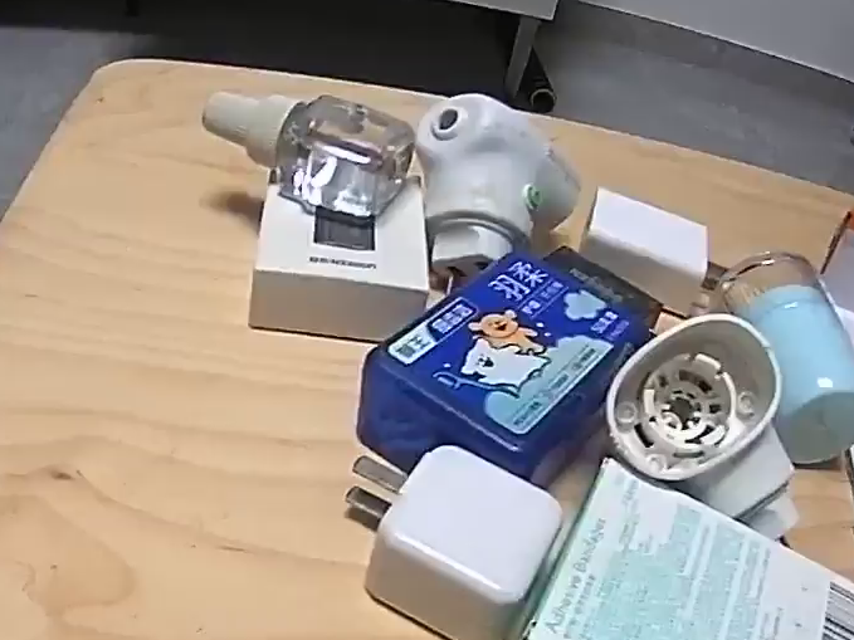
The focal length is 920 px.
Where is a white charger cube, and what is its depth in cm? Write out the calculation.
Position in the image: (463, 547)
Edges: (425, 626), (503, 470)
Apparent span = √((503 − 425)² + (626 − 470)²) = 174 px
Real span ≈ 4.6 cm
Distance = focal length × real span / apparent span = 920 × 4.6 / 174 = 24.3 cm
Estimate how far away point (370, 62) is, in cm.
136.9
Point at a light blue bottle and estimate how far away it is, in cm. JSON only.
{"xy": [804, 356], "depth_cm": 28.2}
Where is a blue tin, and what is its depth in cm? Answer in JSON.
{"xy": [501, 356], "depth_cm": 26.7}
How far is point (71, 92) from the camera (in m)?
1.224
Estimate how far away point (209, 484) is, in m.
0.263
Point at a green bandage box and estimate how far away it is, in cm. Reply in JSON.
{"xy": [702, 623], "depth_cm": 21.2}
